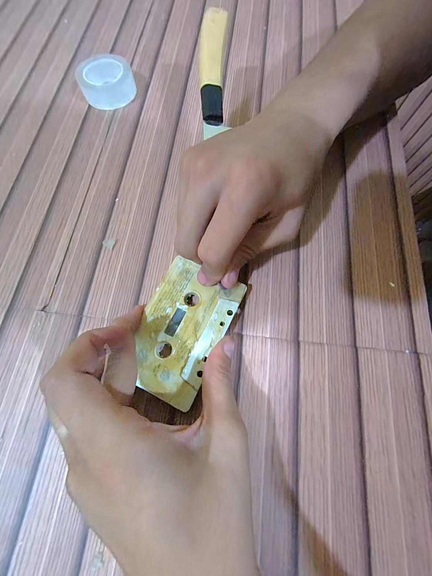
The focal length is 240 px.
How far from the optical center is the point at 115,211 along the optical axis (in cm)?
22.0

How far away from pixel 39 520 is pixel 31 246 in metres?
0.198

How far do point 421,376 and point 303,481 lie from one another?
0.363 feet

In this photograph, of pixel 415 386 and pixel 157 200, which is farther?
pixel 157 200

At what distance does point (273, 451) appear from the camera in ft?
0.517

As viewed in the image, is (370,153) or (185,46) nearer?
(370,153)

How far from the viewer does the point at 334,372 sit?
6.85 inches

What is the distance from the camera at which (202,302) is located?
0.183 meters

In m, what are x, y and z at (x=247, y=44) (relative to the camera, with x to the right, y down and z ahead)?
(0.040, -0.302, 0.296)

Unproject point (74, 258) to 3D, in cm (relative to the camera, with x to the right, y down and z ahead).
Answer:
(-12.1, -2.6, 20.5)

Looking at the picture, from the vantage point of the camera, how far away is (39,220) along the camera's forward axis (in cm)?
21.6

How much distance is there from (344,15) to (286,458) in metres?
0.580

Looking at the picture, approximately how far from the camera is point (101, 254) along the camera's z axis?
0.206 meters

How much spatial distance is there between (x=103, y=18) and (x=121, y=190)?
0.295m

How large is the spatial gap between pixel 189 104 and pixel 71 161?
5.45 inches

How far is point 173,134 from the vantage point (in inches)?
9.83

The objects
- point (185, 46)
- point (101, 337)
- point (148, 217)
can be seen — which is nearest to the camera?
point (101, 337)

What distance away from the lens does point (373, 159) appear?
0.762 ft

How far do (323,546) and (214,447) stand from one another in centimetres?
10.2

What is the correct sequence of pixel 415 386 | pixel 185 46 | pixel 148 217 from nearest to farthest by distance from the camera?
pixel 415 386 → pixel 148 217 → pixel 185 46

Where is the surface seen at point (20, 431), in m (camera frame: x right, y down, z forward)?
(-0.137, 0.100, 0.166)

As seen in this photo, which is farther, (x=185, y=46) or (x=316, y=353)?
(x=185, y=46)

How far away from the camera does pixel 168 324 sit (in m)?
0.178
